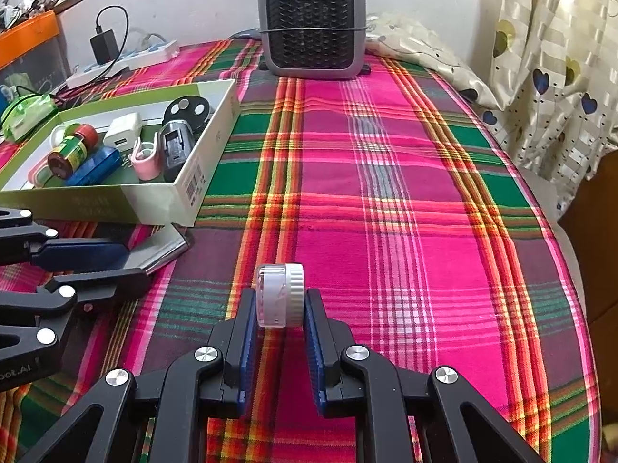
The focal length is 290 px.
Judging by the image, how wide do you think the small white jar near (281, 294) is? [mm] Answer in JSON.
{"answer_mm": 19}
What's the depth of the case near (157, 248) in this frame? [mm] Answer in JSON.
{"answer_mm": 156}
Need the farther of the small white jar near (281, 294) and the plaid cloth near (374, 190) from the camera. Answer in JSON.
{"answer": "plaid cloth"}
